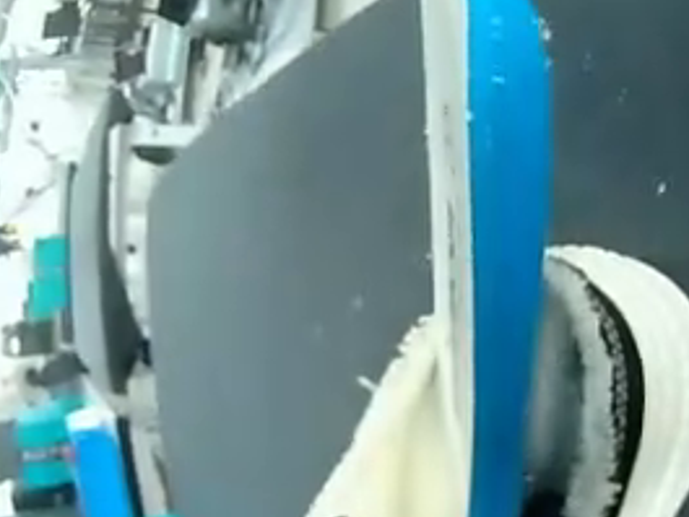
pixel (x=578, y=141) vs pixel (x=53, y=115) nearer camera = pixel (x=578, y=141)
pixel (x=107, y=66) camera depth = 347.2 cm
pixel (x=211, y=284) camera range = 43.9 cm
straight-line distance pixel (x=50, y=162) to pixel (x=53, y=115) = 34.1 cm
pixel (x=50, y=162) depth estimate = 364.5 cm
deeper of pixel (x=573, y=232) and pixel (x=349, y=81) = pixel (x=349, y=81)
